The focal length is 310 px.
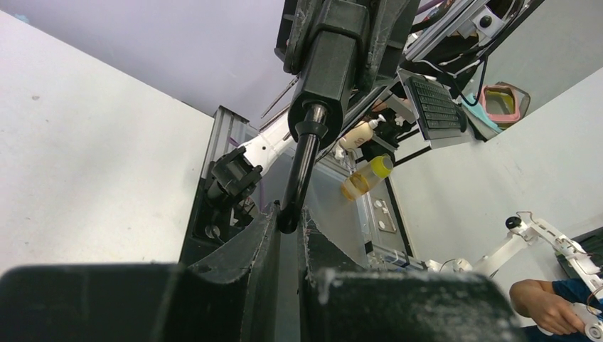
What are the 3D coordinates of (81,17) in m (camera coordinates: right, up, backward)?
(-0.480, 0.345, -0.668)

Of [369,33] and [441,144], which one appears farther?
[441,144]

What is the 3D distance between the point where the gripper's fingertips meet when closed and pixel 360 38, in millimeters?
85

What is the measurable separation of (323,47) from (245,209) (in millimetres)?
588

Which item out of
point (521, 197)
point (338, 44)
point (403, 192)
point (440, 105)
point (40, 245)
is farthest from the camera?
point (403, 192)

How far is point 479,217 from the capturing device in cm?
223.2

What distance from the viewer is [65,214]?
46.8 cm

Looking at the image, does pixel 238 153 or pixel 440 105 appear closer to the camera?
pixel 238 153

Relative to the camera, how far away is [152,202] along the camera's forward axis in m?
0.571

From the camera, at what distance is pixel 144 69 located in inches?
29.90

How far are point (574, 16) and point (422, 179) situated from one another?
1574 millimetres

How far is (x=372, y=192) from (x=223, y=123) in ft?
7.311

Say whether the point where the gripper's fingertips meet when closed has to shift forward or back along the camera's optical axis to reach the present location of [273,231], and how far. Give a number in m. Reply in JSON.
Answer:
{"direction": "back", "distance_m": 0.040}

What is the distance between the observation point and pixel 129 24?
685mm

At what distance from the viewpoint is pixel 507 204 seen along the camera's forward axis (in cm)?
211.3

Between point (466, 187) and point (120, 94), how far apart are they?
2.442 metres

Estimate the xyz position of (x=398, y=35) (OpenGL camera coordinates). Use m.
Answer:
(0.060, 0.085, -0.187)

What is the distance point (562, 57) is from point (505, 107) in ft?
1.505

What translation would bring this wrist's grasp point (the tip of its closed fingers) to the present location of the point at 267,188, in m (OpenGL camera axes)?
(-0.077, -0.018, -0.642)

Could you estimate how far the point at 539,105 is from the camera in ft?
7.213

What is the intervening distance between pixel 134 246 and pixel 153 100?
0.368m

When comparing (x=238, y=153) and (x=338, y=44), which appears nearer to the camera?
(x=338, y=44)

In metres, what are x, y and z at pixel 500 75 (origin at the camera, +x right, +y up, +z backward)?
(1.662, 0.816, -2.515)

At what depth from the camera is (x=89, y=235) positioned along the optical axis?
474 millimetres

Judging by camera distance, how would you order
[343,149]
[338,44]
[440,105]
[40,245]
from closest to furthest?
[338,44], [40,245], [440,105], [343,149]

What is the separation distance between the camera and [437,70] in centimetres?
71.5

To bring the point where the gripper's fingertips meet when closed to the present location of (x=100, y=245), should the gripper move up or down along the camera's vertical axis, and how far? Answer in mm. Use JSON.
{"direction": "down", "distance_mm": 93}
